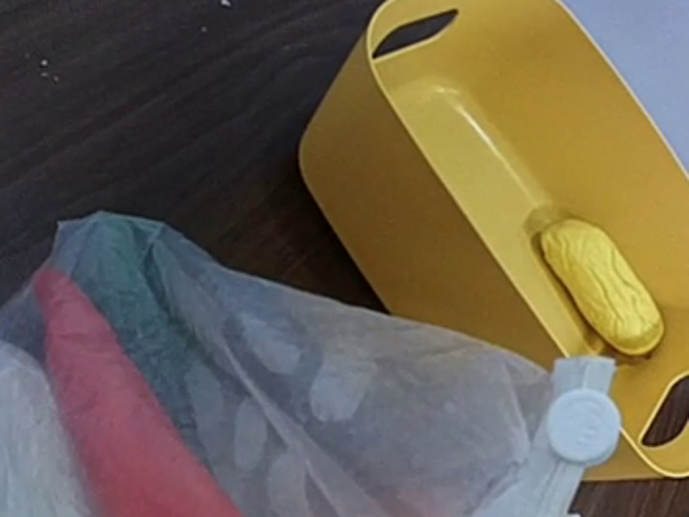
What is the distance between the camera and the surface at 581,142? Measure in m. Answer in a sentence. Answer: The camera sees the surface at 581,142 at a depth of 0.448 m.
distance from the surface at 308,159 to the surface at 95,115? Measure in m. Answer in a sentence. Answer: The segment joining the surface at 308,159 and the surface at 95,115 has a length of 0.127 m.
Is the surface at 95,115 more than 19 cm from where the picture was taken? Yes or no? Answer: yes
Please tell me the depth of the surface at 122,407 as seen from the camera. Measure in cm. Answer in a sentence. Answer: The camera sees the surface at 122,407 at a depth of 20.0 cm.
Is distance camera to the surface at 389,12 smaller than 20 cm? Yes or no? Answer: no
